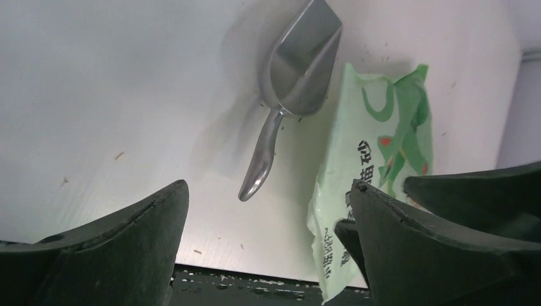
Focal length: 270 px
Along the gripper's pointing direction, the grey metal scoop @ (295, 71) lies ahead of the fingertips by 19.7 cm.
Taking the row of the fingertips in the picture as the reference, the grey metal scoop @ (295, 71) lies above it.
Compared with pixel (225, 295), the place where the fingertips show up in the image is higher.
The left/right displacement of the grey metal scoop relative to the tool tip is 3.0 cm to the right.
